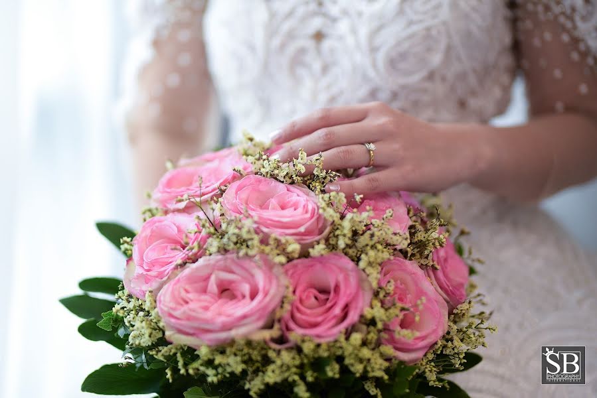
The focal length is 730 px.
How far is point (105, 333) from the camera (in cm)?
53.5
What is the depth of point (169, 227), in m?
0.514
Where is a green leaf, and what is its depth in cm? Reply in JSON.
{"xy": [87, 306], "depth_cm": 55.9}
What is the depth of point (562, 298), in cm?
70.4
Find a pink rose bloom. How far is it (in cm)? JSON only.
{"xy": [221, 299], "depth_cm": 46.2}
